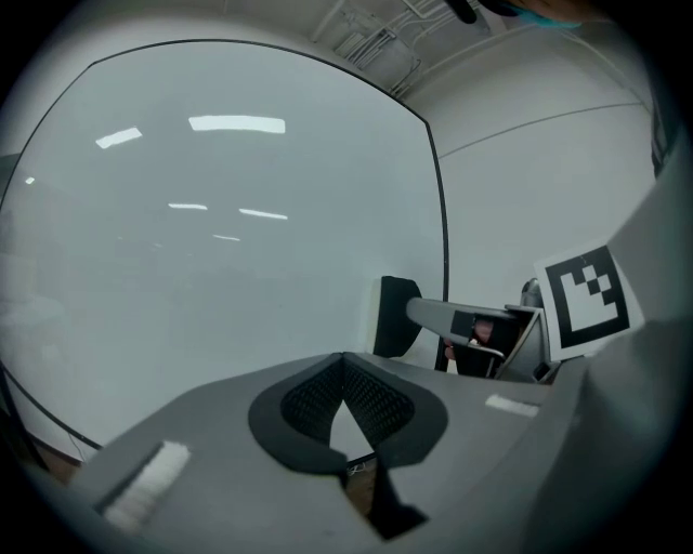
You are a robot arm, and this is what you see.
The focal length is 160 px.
estimated 3D distance, the eraser @ (x=395, y=317) to the spot at pixel (x=484, y=258) (centimeters)	83.5
range to the spot at pixel (x=415, y=343) (centimeters)	26.5
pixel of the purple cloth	No purple cloth in this image.
